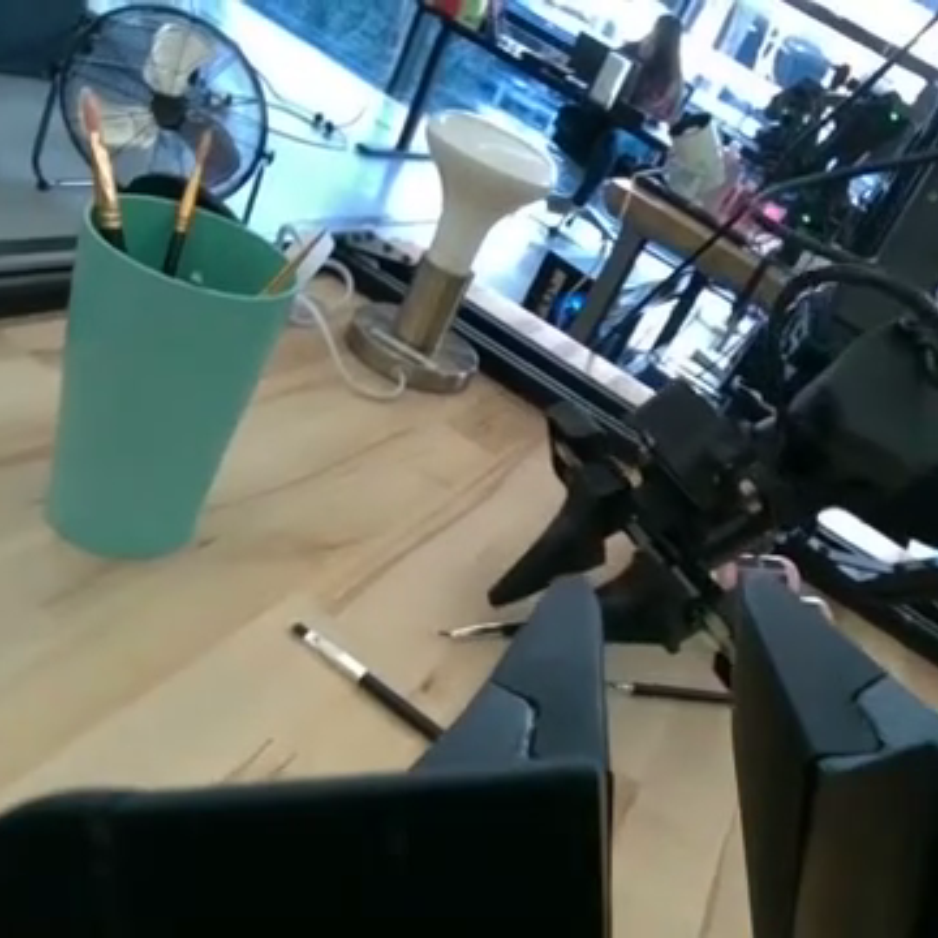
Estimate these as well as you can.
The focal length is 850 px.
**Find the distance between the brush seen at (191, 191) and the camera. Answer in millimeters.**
The brush seen at (191, 191) sits about 330 mm away.

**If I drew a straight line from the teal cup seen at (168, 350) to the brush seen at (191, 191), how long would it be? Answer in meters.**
That's roughly 0.077 m.

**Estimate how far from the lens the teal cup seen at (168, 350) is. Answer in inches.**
It's about 11.6 in away.

